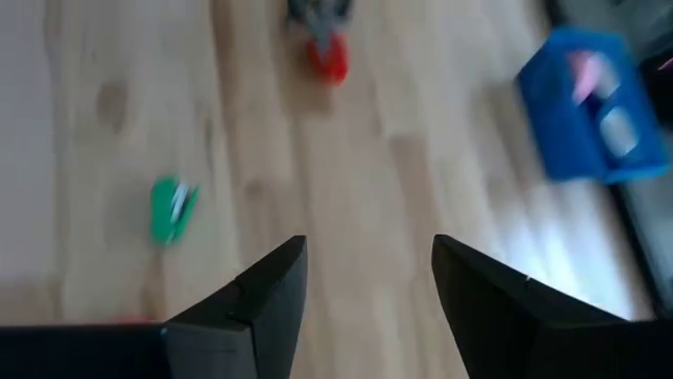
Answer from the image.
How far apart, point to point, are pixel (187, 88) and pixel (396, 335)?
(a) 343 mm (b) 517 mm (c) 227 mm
c
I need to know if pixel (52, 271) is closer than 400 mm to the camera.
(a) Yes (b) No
a
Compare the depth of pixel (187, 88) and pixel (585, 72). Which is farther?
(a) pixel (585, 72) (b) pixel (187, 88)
a
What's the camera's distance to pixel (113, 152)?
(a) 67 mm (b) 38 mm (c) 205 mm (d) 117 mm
c
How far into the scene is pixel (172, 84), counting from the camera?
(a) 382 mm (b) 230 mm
b
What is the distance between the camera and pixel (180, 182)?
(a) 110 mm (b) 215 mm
b
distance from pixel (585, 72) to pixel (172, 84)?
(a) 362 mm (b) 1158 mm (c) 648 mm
a
